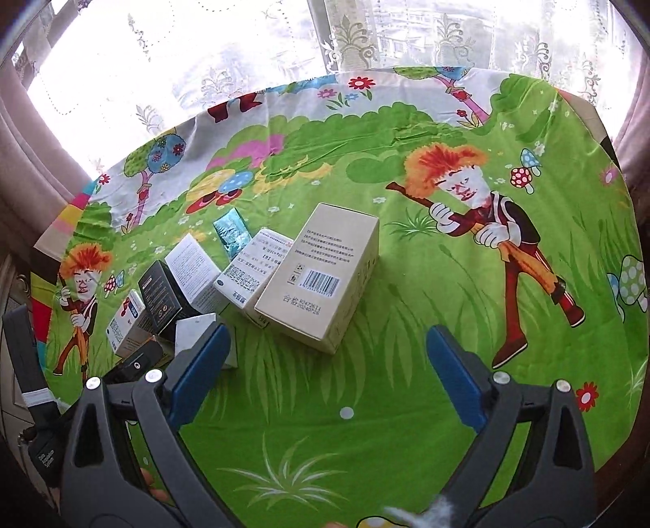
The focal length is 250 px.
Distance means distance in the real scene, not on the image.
What's the as-the-crow-flies distance from the point at 442,203 to the point at 498,339?
14.2 cm
distance from the point at 414,216 to the point at 462,380?
18.0 cm
Do you think the point at 230,132 or the point at 380,382 is closer to the camera?
the point at 380,382
Can you tell how far the point at 142,150 is from the camera?
39.1 cm
Which is nearer in depth, the point at 462,380 or the point at 442,203?
the point at 462,380
nearer the camera? the point at 498,339 or the point at 414,216
the point at 498,339
